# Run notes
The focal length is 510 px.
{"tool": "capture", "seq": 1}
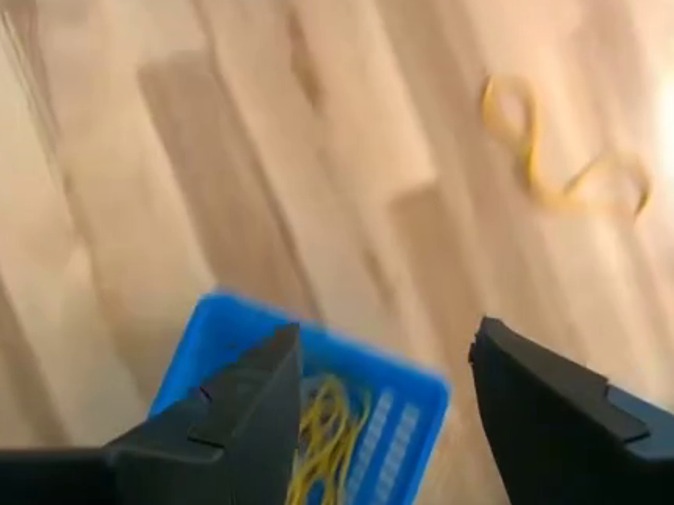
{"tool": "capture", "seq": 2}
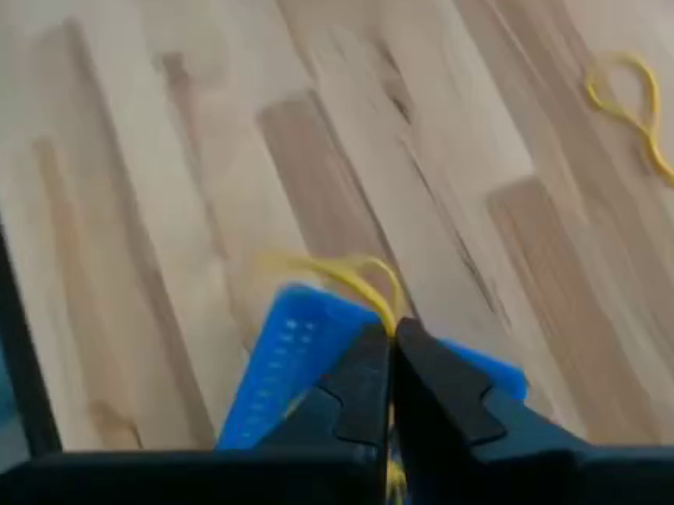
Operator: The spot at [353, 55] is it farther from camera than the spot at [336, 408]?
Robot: yes
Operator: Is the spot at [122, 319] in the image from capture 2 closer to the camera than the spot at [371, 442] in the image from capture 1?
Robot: no
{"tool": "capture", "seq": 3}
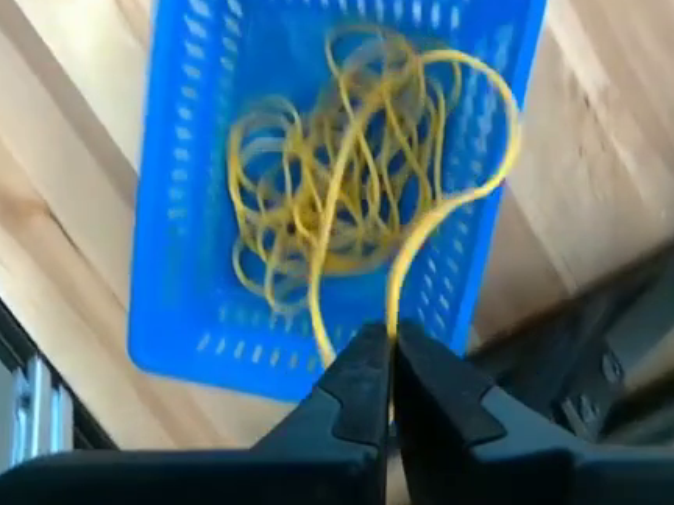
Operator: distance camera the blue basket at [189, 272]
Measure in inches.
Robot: 7.8 inches
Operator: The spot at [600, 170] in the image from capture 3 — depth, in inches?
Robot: 8.1 inches
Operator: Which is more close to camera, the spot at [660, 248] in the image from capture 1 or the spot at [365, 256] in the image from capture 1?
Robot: the spot at [365, 256] in the image from capture 1
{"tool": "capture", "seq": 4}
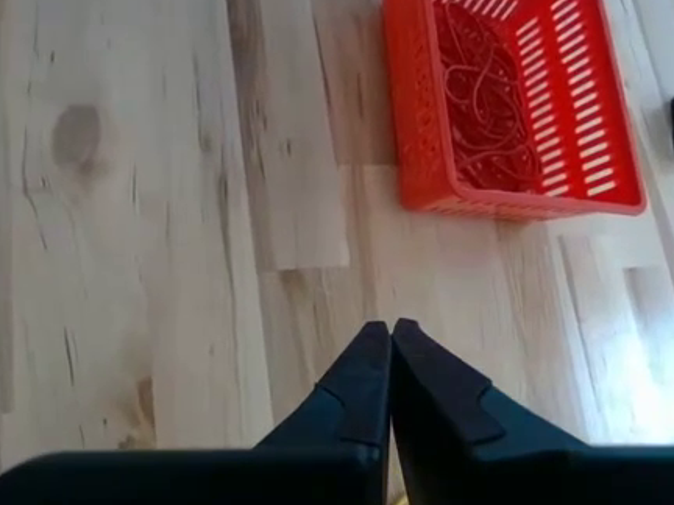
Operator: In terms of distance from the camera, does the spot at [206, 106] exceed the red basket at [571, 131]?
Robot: no
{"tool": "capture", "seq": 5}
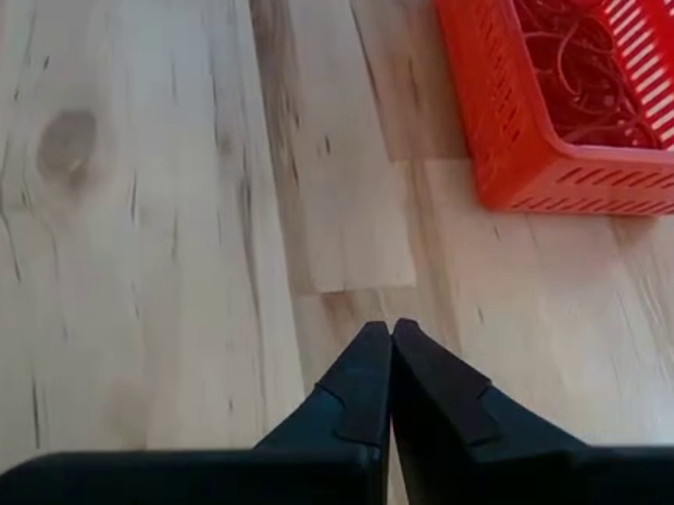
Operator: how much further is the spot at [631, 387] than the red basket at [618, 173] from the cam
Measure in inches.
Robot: 1.1 inches
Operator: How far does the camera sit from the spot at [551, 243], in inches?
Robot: 7.5 inches
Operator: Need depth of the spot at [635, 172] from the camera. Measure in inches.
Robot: 5.7 inches
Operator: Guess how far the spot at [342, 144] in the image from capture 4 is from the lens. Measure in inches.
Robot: 9.7 inches
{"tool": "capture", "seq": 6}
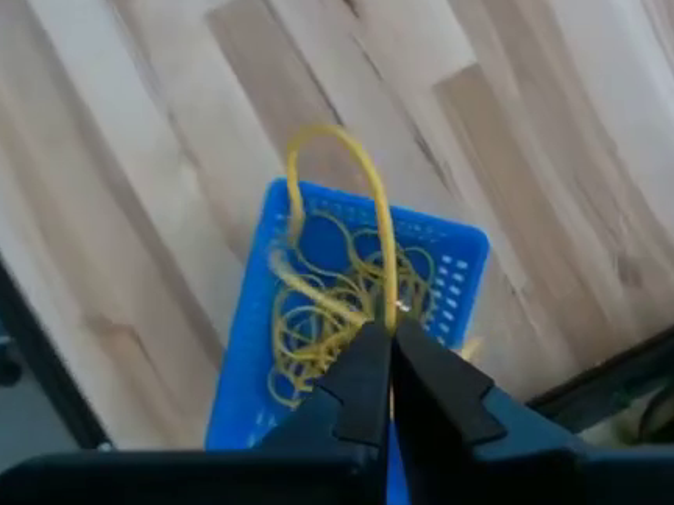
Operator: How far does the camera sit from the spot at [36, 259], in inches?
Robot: 12.6 inches
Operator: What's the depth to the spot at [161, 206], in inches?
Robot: 12.4 inches
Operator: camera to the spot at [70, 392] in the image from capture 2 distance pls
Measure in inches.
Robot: 12.2 inches
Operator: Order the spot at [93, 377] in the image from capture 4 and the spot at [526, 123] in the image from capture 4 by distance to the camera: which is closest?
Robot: the spot at [93, 377] in the image from capture 4
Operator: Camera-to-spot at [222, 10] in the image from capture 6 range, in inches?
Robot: 11.9 inches
